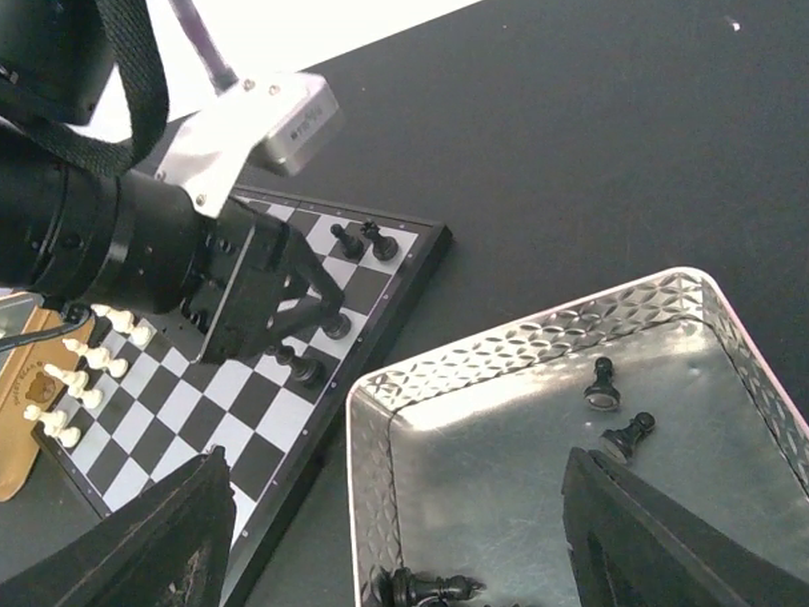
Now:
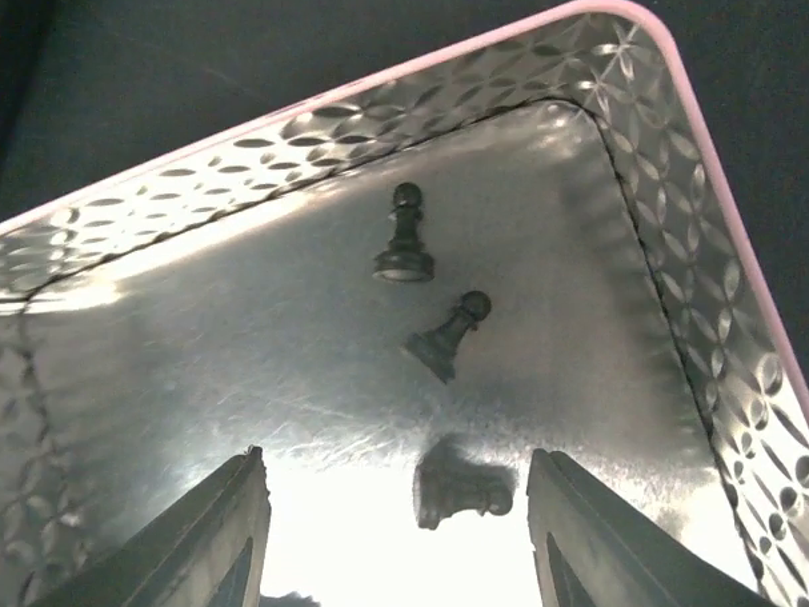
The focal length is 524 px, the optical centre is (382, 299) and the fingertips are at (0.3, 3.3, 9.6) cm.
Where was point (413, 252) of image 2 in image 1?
[607, 387]
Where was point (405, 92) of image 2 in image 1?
[599, 307]
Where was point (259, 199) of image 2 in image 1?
[522, 366]
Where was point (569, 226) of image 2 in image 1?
[704, 385]
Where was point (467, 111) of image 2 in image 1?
[633, 322]
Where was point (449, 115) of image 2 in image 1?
[624, 324]
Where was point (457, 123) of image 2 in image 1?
[631, 329]
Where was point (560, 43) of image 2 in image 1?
[674, 288]
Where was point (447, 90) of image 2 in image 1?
[619, 308]
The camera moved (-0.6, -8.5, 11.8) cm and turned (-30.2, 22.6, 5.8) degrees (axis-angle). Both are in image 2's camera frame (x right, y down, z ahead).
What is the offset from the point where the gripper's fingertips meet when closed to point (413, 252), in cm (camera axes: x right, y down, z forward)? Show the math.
In image 1: (607, 387)
Lens distortion: small
Without the rotation = (607, 387) rotated by (30.2, -22.6, -5.8) degrees = (383, 90)
Disparity in y = 90 - 252 = -162 px
Pixels from centre = 90 - 299 = -209 px
Depth = (focal length · move down - pixels from centre · move ahead) / disparity = (524 · (-8.5) - (-209) · 11.8) / (-162) = (-4454 - (-2466.2)) / (-162) = -1987.8 / (-162) = 12.3 cm
Right of the camera = (x - centre x) · depth / focal length = (413 - 382) · 12.3 / 524 = 0.7 cm
Down from the camera = (y - centre y) · depth / focal length = (252 - 299) · 12.3 / 524 = -1.1 cm
From the fingertips = (right, down, depth) - fingertips = (0.7, -1.1, 12.3) - (0.3, 3.3, 9.6) = (0.4, -4.4, 2.7) cm
Between the fingers? no
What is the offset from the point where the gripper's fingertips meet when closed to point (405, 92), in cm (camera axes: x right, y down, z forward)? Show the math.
In image 1: (599, 307)
Lens distortion: small
Without the rotation = (599, 307) rotated by (30.2, -22.6, -5.8) degrees = (376, 0)
Disparity in y = 0 - 92 = -92 px
Pixels from centre = 0 - 299 = -299 px
Depth = (focal length · move down - pixels from centre · move ahead) / disparity = (524 · (-8.5) - (-299) · 11.8) / (-92) = (-4454 - (-3528.2)) / (-92) = -925.8 / (-92) = 10.1 cm
Right of the camera = (x - centre x) · depth / focal length = (405 - 382) · 10.1 / 524 = 0.4 cm
Down from the camera = (y - centre y) · depth / focal length = (92 - 299) · 10.1 / 524 = -4.0 cm
From the fingertips = (right, down, depth) - fingertips = (0.4, -4.0, 10.1) - (0.3, 3.3, 9.6) = (0.1, -7.3, 0.5) cm
Between the fingers? no
